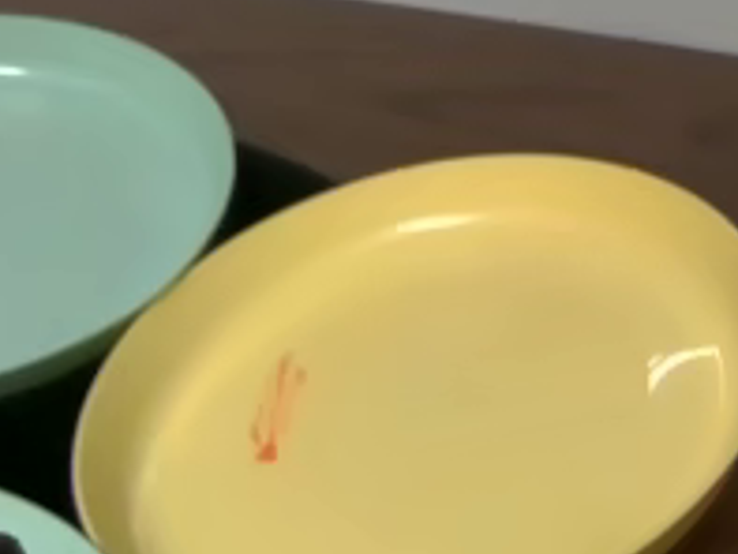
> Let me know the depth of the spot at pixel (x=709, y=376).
Maybe 12.0 inches.
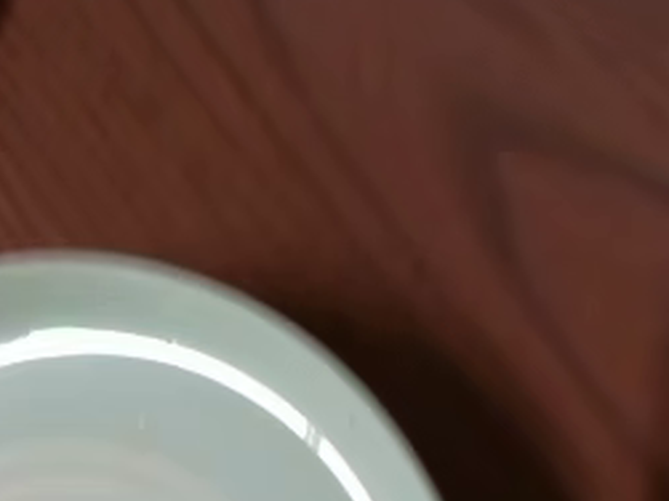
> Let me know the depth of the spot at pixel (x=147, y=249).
Maybe 9.8 inches.
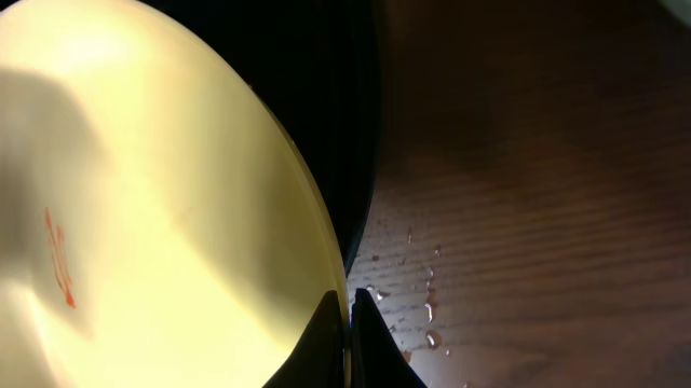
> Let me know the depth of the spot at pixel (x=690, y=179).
Maybe 5.9 inches.
